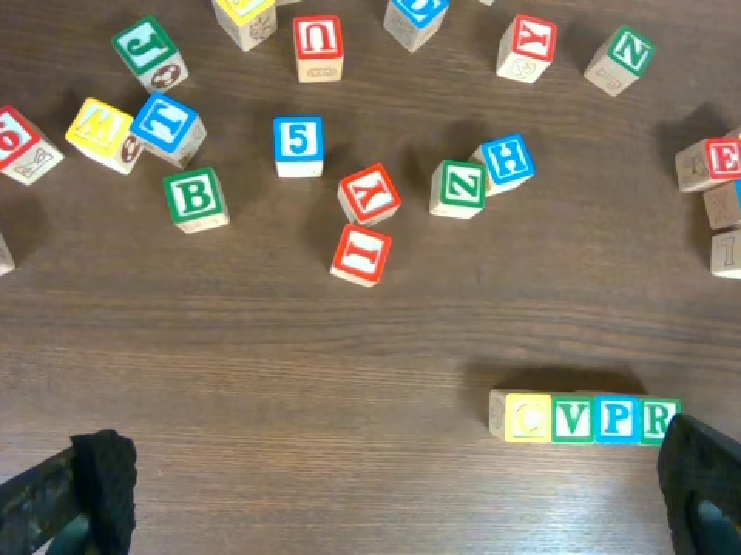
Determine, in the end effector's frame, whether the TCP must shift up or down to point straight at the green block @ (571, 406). down
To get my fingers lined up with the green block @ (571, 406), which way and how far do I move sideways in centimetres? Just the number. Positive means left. -12.2
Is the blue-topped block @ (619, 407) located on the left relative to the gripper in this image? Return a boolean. False
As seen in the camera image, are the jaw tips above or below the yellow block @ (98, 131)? Below
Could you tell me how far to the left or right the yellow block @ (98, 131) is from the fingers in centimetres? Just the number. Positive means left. 17.0
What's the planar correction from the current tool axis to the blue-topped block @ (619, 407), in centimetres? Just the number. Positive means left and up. (-15.5, -14.5)
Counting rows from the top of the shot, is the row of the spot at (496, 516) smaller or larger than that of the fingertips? Larger
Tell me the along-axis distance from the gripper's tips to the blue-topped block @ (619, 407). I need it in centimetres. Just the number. 18.3
